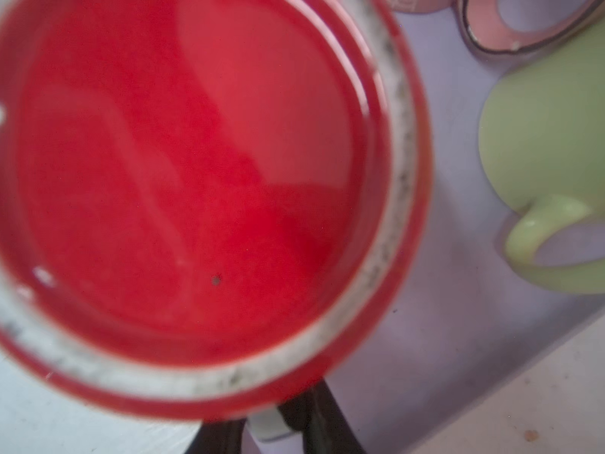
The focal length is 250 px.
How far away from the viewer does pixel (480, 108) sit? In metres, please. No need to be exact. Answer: 0.15 metres
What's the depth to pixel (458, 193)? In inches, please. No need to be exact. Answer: 6 inches
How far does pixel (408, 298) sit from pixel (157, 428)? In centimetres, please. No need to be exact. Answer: 14 centimetres
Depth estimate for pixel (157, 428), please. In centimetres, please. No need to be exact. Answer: 11 centimetres
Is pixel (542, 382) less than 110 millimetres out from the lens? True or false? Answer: False
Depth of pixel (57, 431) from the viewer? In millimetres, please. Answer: 104 millimetres
